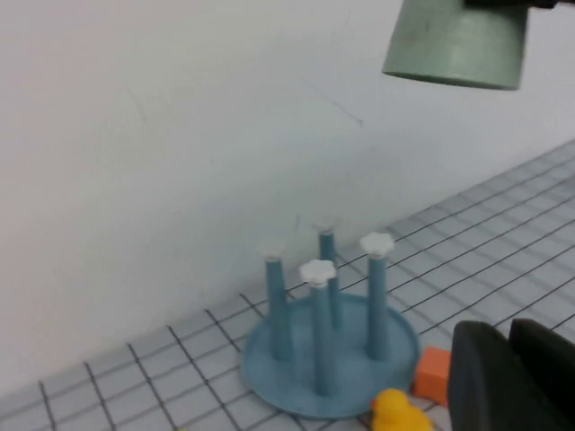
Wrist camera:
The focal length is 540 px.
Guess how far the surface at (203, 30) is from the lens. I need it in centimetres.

approx. 56.8 centimetres

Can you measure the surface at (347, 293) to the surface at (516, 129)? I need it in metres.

approx. 0.479 metres

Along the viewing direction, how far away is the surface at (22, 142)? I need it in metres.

approx. 0.511 metres

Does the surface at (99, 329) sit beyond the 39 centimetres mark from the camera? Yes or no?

yes

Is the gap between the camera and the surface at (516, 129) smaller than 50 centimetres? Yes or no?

no

